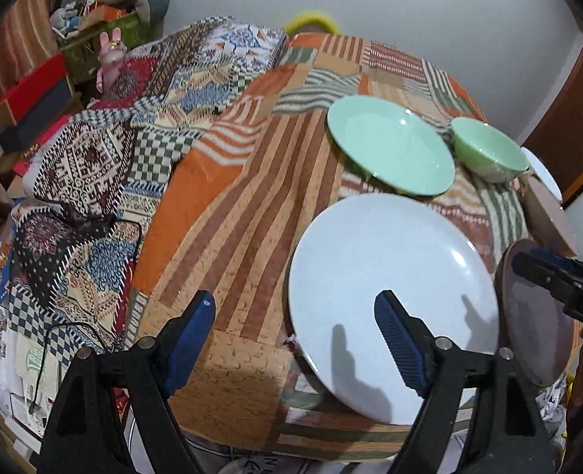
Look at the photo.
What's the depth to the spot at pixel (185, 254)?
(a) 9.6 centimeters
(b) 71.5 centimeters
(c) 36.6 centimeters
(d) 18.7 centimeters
(d) 18.7 centimeters
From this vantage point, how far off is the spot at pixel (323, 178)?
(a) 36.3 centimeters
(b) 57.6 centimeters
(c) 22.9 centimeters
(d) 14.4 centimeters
(c) 22.9 centimeters
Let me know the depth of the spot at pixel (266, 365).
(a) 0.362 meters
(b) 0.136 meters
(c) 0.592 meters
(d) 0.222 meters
(b) 0.136 meters
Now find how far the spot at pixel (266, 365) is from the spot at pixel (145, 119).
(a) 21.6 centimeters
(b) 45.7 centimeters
(b) 45.7 centimeters
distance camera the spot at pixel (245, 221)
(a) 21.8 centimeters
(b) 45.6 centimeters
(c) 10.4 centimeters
(a) 21.8 centimeters
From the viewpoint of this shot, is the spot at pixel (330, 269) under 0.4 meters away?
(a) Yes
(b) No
(a) Yes
